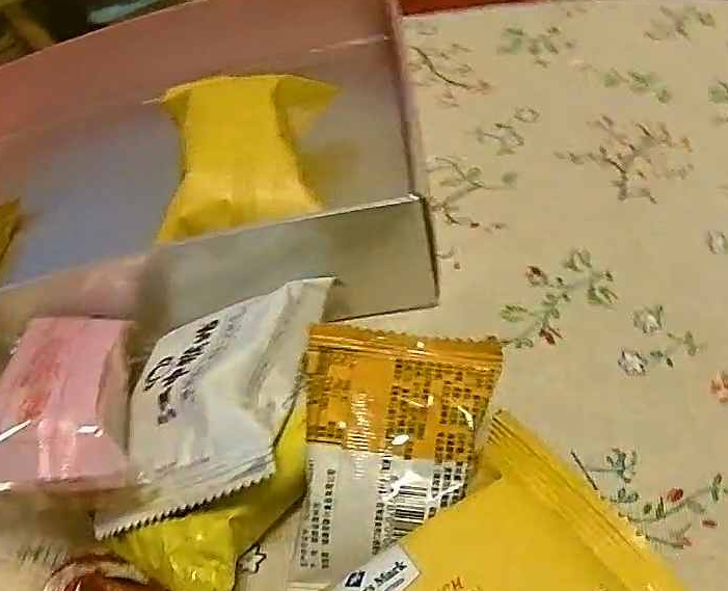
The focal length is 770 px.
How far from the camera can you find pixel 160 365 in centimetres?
22.2

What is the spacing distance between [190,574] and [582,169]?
0.210m

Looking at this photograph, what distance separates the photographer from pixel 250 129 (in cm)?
26.8

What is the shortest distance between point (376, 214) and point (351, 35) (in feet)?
0.656

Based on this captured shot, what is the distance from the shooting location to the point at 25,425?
0.577 ft

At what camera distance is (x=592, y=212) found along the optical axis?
0.277m

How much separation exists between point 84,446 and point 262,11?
0.273 metres

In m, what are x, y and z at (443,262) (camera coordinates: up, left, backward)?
(0.012, -0.028, -0.271)

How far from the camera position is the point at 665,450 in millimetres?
205

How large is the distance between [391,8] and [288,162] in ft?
0.343

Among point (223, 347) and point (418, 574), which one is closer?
point (418, 574)

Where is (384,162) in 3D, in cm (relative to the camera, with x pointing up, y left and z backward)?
(5.5, -0.8, -31.7)

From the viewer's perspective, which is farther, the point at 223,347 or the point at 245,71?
the point at 245,71

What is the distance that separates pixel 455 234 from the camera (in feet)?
0.919

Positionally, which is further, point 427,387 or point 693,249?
point 693,249

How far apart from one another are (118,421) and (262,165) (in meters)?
0.103

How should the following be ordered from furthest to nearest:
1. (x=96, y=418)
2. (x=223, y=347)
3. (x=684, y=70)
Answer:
(x=684, y=70)
(x=223, y=347)
(x=96, y=418)

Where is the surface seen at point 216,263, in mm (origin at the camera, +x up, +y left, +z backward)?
(11, 45, -236)

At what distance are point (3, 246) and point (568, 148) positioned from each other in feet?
0.824

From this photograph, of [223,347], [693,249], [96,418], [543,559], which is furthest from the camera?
[693,249]

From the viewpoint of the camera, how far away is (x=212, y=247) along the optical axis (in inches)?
9.11

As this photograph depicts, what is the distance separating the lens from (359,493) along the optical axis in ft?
0.618

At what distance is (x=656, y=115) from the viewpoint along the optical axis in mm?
312
